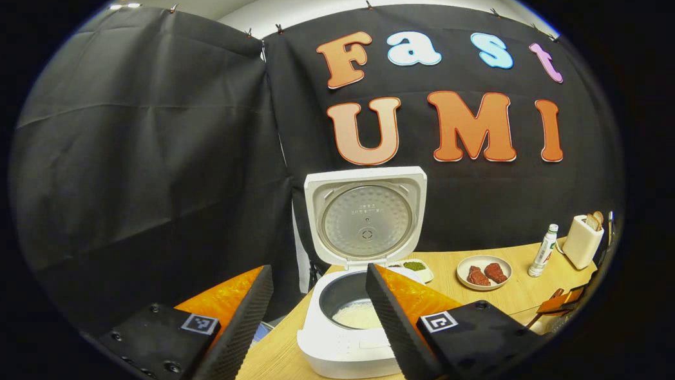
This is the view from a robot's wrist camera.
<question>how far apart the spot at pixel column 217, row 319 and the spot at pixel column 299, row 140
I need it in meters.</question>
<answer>About 1.069 m.</answer>
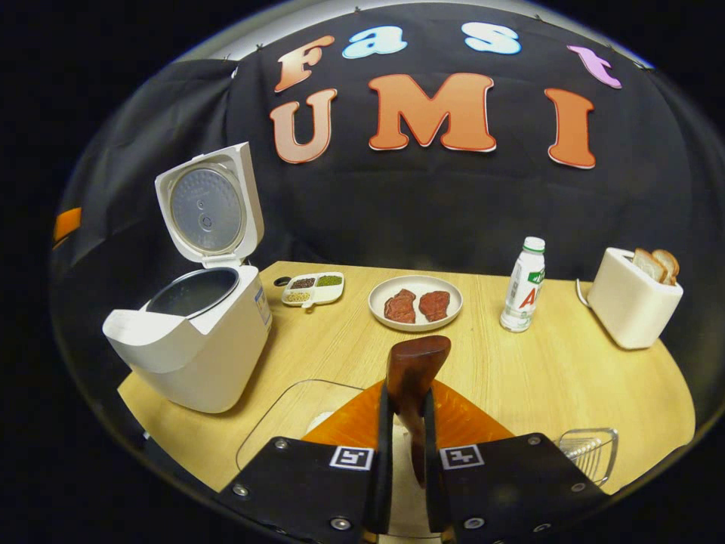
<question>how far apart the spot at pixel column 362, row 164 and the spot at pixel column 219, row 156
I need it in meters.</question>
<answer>About 0.453 m.</answer>
